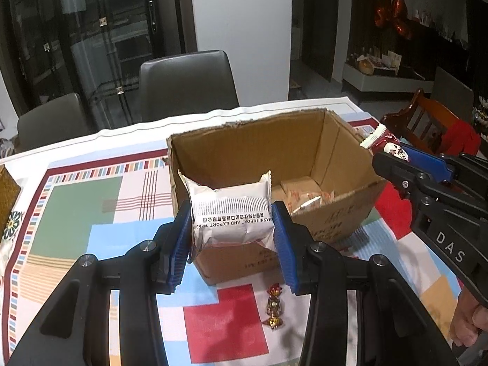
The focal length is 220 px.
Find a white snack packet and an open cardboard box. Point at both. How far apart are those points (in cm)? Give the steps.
White snack packet: at (232, 211), depth ≈ 10.3 cm
Open cardboard box: at (305, 138), depth ≈ 31.4 cm
Difference across the image ≈ 12.2 cm
Depth difference = 31.4 - 10.3 = 21.1 cm
Straight-line distance = √(difference across the image² + depth difference²) = √(12.2² + 21.1²) = 24.4 cm
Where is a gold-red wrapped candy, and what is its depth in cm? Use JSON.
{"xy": [274, 305], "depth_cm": 20.5}
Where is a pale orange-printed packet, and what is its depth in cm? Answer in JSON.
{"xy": [309, 195], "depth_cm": 30.1}
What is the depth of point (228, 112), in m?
0.594
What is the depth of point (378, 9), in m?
1.579
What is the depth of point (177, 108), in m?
0.813
